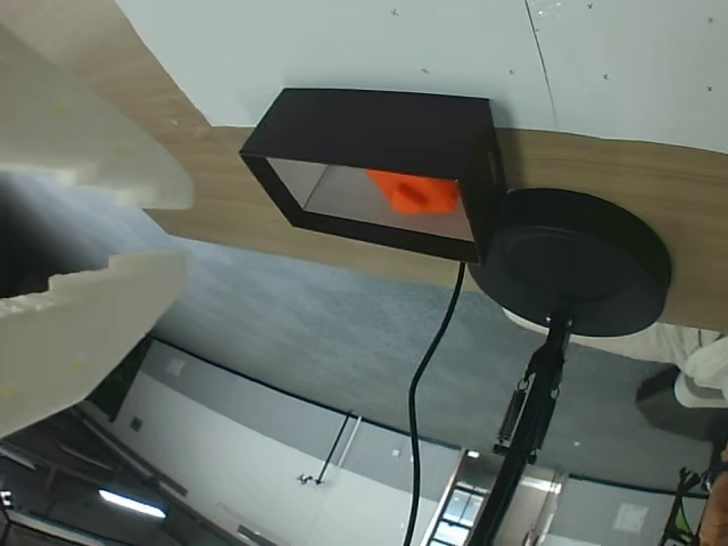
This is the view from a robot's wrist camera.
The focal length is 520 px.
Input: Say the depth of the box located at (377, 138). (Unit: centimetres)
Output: 29.2 cm
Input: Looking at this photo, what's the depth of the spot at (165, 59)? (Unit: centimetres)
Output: 37.8 cm
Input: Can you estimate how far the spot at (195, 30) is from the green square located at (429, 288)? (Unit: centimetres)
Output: can't see any green square
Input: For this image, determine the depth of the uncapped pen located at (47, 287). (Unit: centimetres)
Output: no uncapped pen visible
